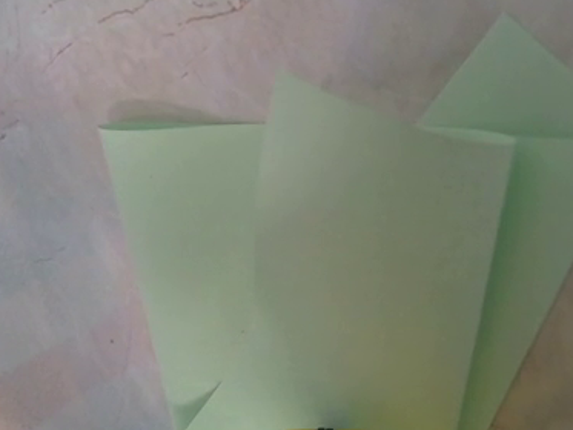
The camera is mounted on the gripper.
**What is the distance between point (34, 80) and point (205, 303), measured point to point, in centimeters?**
Point (205, 303) lies at a distance from point (34, 80) of about 5.1 centimeters.

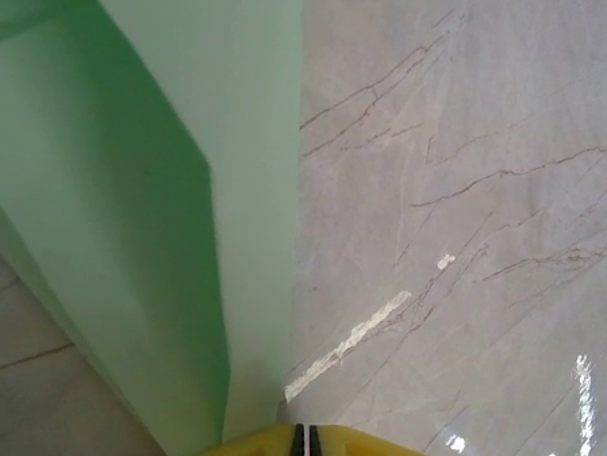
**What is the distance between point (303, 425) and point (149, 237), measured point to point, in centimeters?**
Point (149, 237) lies at a distance from point (303, 425) of about 4.4 centimeters.

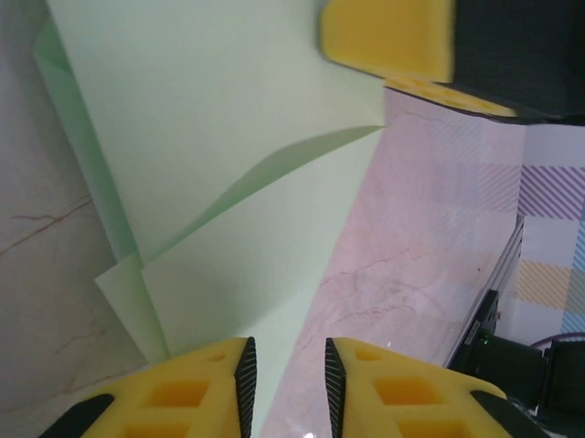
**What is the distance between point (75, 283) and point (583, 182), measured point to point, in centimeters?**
Point (583, 182) lies at a distance from point (75, 283) of about 68.1 centimeters.

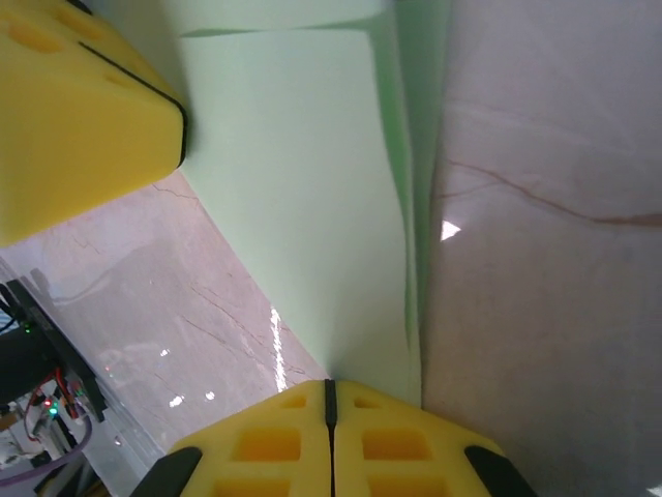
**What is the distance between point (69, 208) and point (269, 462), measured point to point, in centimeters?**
Point (269, 462) lies at a distance from point (69, 208) of about 5.8 centimeters.

